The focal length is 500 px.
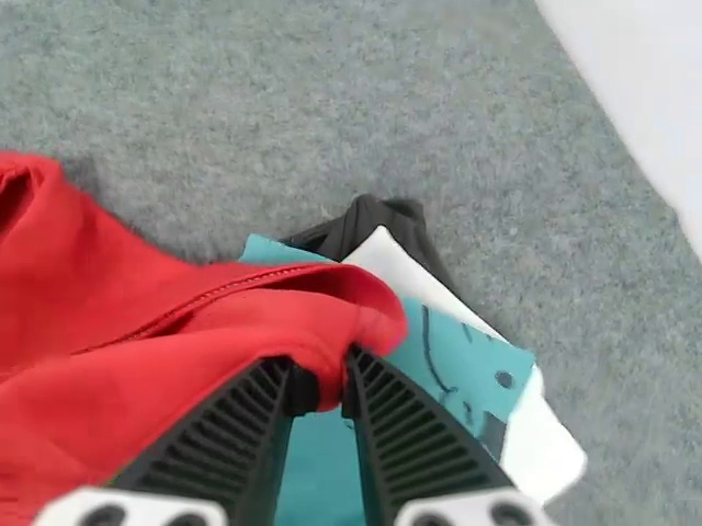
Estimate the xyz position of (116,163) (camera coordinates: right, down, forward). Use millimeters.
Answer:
(-147, -61, 321)

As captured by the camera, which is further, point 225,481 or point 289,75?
point 289,75

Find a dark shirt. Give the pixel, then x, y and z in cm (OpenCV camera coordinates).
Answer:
[368,225], at (1.3, -2.1, 30.0)

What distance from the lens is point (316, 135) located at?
1.164ft

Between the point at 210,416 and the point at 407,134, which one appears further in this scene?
the point at 407,134

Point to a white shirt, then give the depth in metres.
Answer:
(538, 439), 0.260 metres

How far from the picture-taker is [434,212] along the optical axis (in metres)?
0.351

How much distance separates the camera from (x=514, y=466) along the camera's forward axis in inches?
10.05

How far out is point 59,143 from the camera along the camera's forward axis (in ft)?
1.050

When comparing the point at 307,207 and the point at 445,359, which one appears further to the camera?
the point at 307,207

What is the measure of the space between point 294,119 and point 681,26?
12.05 inches

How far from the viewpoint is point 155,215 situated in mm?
314

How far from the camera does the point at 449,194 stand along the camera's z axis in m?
0.358

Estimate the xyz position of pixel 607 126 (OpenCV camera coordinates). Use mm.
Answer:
(213, -108, 409)

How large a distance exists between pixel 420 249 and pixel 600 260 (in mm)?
146

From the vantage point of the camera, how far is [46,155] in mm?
315

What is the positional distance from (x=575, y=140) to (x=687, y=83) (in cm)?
9.6

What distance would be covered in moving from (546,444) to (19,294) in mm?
270

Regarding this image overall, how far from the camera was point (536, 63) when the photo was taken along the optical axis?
0.417m
